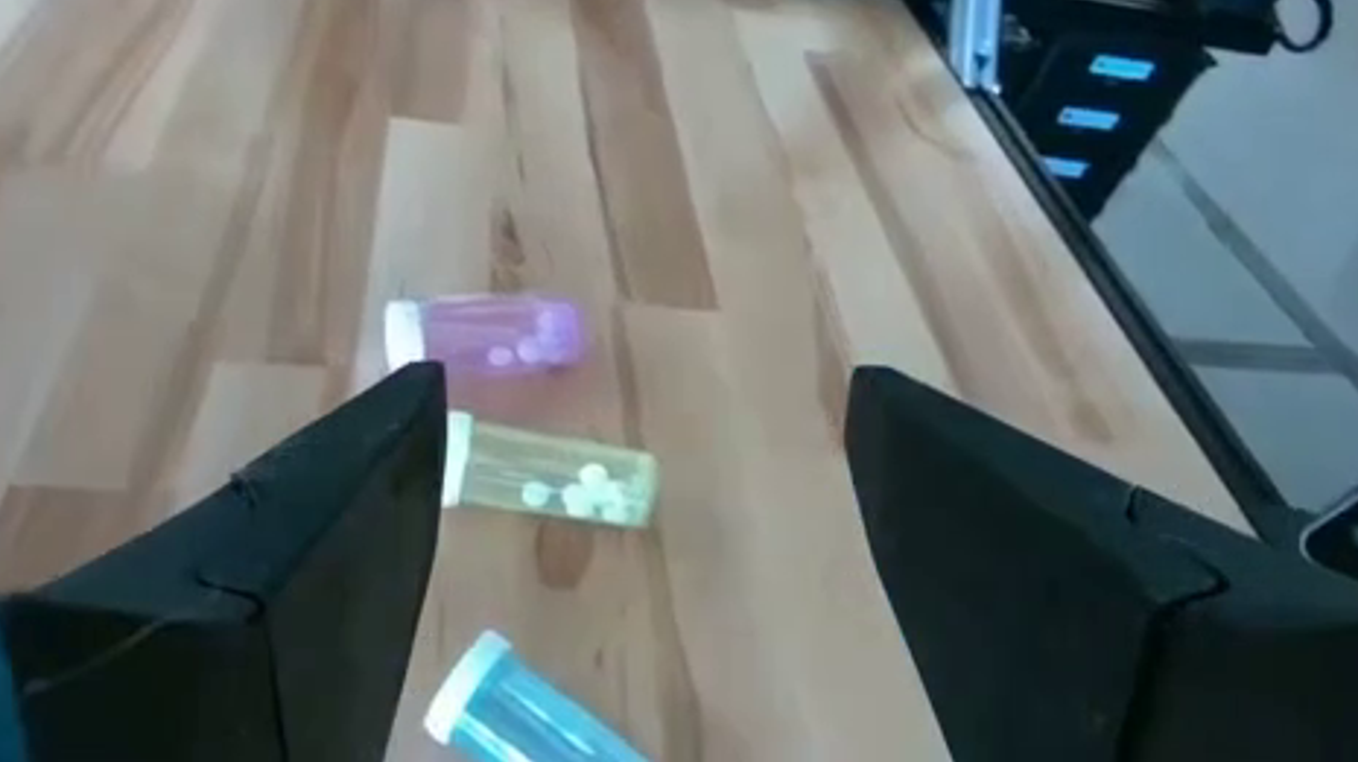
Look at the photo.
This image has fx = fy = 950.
How long do you think the lavender-pink bottle is?
6.5 centimeters.
check: width of the lavender-pink bottle < 6 centimeters? (yes/no)
Yes.
